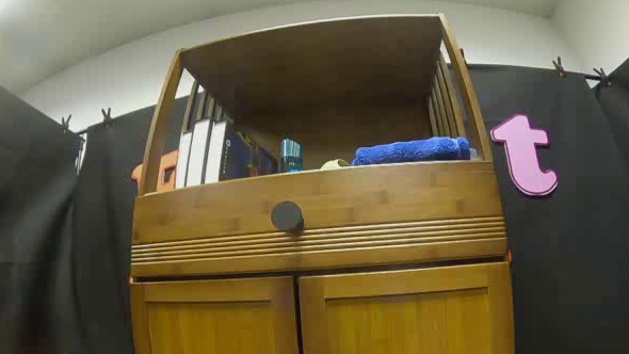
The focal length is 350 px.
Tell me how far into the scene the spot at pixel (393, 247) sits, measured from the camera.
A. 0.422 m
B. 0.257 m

A. 0.422 m

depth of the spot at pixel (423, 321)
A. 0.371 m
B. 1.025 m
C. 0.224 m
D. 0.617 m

A. 0.371 m

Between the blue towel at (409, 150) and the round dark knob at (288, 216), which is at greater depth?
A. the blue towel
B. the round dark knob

A. the blue towel

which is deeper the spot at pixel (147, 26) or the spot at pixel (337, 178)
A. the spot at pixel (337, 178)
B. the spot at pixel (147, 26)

B. the spot at pixel (147, 26)

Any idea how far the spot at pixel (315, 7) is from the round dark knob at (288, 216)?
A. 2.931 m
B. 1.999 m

B. 1.999 m

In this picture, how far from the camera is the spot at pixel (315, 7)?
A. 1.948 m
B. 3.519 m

A. 1.948 m

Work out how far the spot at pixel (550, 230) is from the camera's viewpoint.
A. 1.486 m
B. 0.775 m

B. 0.775 m

